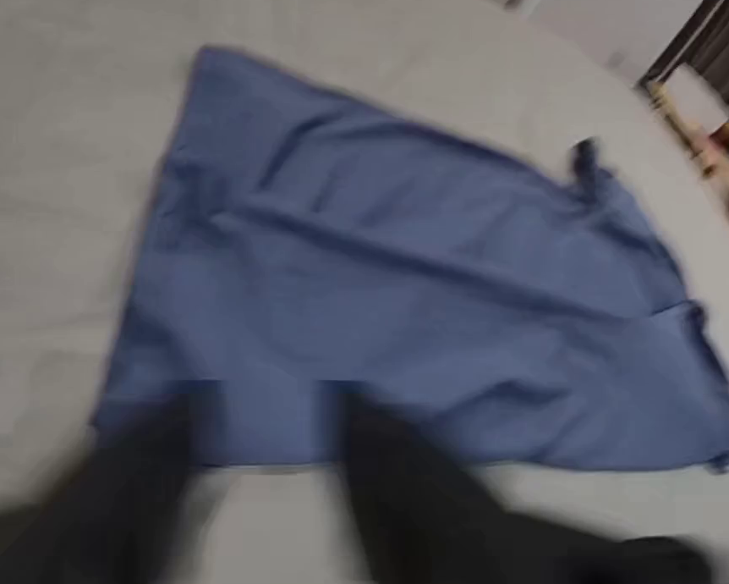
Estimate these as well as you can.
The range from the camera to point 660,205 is 72.6 cm.
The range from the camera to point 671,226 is 69.9 cm.
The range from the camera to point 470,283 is 39.1 cm.
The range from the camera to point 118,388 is 22.5 cm.
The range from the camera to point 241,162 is 33.3 cm.
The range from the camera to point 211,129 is 33.4 cm.
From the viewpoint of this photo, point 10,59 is 27.0 cm away.
